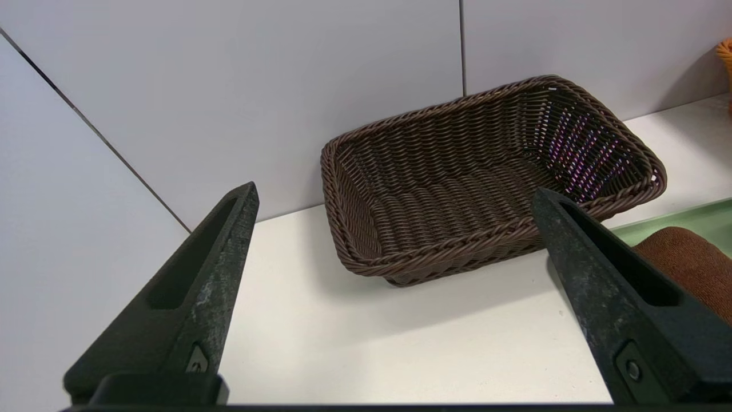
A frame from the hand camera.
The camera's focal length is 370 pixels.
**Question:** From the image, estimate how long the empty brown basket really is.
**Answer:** Roughly 0.297 metres.

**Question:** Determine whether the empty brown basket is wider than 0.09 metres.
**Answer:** Yes.

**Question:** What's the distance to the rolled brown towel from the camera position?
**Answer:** Roughly 0.292 metres.

